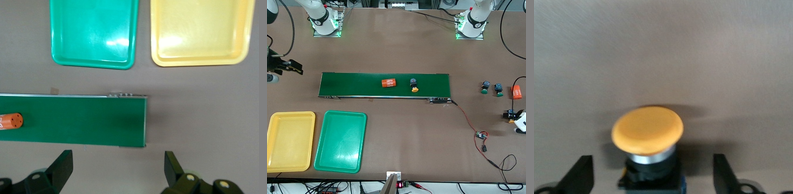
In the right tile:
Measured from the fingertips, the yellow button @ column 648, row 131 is 5.1 centimetres away.
